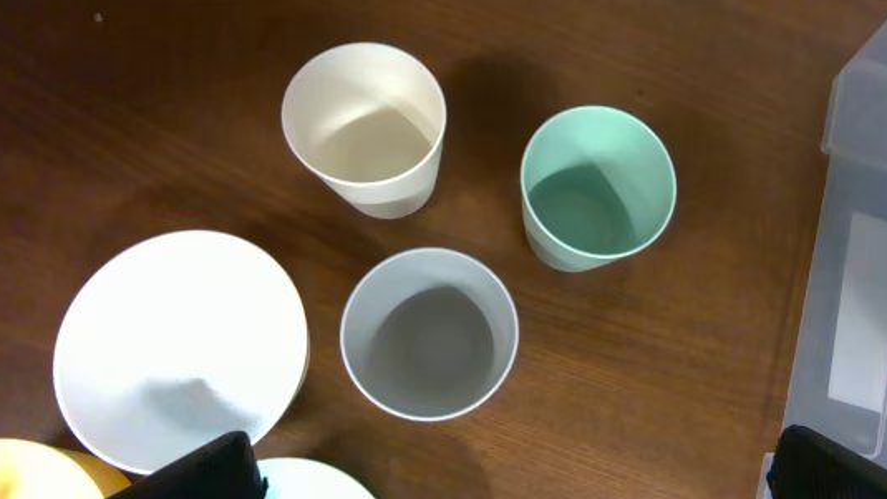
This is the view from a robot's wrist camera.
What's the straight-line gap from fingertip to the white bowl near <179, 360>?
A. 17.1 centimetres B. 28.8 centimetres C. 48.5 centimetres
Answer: B. 28.8 centimetres
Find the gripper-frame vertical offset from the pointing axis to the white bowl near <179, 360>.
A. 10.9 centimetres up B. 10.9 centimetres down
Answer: B. 10.9 centimetres down
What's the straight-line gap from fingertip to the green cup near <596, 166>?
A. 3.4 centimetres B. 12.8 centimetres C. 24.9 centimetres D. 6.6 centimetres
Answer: C. 24.9 centimetres
